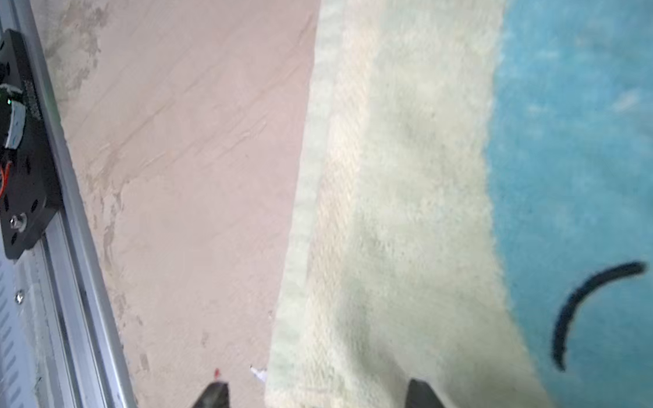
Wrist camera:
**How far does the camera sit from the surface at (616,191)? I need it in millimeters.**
Around 93 mm.

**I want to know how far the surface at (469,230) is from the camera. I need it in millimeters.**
Around 113 mm.

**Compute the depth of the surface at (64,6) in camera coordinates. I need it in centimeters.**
Around 30.3 cm.

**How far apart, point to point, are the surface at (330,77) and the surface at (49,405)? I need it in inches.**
Around 10.0 in.

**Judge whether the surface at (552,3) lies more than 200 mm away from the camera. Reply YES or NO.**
NO.

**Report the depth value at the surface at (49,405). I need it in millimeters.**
Around 243 mm.

